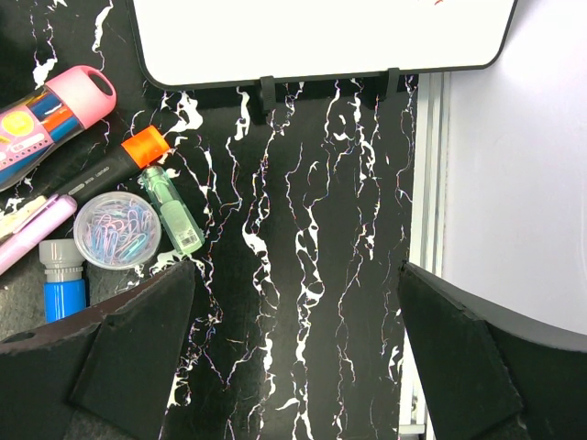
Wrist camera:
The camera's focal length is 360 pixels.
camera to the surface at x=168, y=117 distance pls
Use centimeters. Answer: Roughly 34.1 centimeters.
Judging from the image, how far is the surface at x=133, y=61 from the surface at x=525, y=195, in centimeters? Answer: Roughly 42.0 centimeters.
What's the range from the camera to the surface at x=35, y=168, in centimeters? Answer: Roughly 30.1 centimeters.
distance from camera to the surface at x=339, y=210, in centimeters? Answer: Roughly 38.6 centimeters.
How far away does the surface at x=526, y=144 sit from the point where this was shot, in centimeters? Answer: Roughly 38.8 centimeters.
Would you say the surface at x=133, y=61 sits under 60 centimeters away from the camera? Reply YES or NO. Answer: YES.
